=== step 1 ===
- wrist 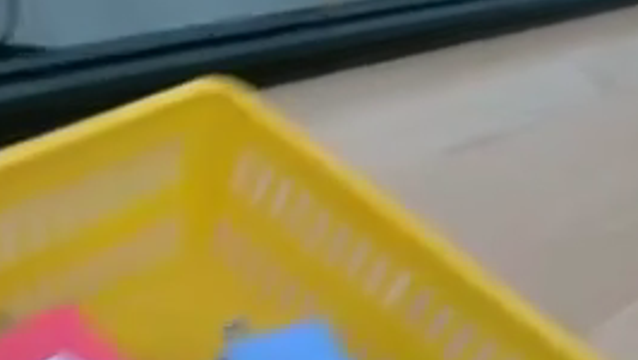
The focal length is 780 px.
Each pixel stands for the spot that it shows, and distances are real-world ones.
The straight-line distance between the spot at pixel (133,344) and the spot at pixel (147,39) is 13.1 cm.
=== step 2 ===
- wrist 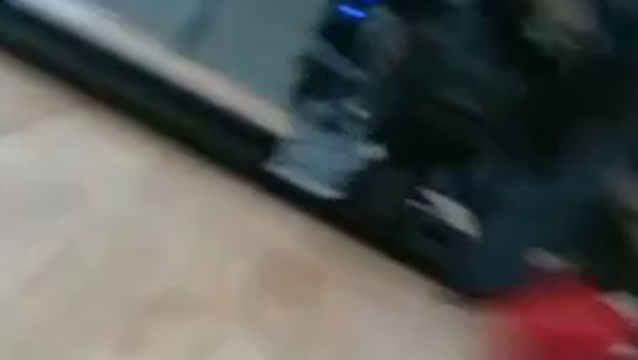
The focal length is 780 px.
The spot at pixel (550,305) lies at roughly 18.2 cm from the camera.
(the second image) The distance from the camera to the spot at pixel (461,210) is 63.4 cm.
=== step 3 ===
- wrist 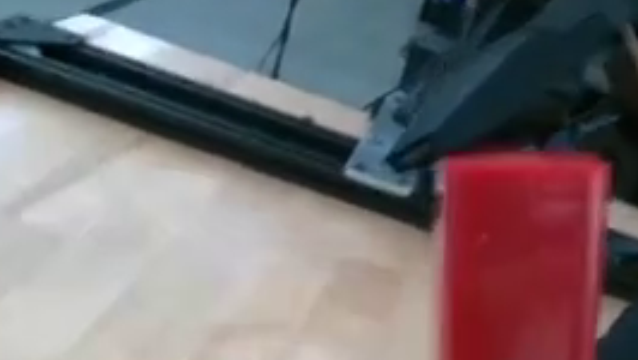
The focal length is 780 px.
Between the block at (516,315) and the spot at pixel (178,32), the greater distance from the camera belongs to the spot at pixel (178,32).
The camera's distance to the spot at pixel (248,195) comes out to 53.4 cm.
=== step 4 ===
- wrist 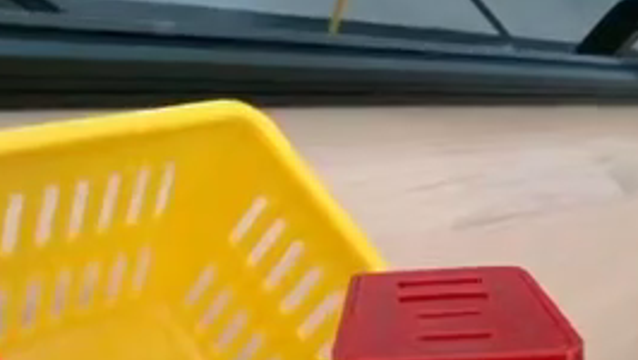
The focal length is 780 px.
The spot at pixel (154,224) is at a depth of 18.1 cm.
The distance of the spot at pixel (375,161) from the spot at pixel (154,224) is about 12.8 cm.
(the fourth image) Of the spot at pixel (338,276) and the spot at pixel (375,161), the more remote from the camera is the spot at pixel (375,161).
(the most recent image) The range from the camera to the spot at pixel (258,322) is 18.2 cm.
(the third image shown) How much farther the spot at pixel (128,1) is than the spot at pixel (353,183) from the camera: 278.4 cm.
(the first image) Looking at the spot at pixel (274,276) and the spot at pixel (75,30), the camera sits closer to the spot at pixel (274,276).
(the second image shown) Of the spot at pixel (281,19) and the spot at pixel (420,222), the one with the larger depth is the spot at pixel (281,19).
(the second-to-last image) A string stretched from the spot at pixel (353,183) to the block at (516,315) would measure 42.9 cm.
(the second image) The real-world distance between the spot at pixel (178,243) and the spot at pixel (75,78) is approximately 17.6 cm.
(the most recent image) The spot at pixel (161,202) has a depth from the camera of 17.8 cm.
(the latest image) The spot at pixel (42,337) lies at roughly 17.8 cm from the camera.
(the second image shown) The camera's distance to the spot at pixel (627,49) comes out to 20.6 cm.
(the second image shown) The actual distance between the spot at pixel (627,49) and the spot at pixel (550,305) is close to 7.4 cm.
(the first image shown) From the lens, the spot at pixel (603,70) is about 42.5 cm away.
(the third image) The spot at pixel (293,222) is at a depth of 51.9 cm.
